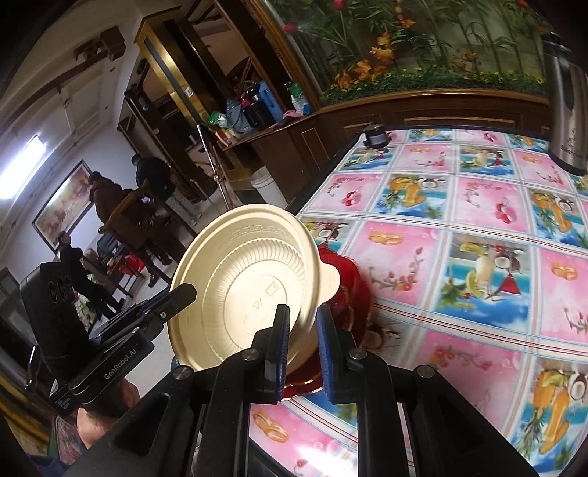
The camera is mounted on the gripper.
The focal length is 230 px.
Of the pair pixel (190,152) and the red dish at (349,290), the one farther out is pixel (190,152).
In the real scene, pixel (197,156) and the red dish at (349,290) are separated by 4328 millimeters, point to point.
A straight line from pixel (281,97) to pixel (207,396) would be 1724 millimeters long.
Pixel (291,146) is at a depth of 1482 millimeters.
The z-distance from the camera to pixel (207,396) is 64 millimeters.
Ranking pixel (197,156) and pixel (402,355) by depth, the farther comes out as pixel (197,156).
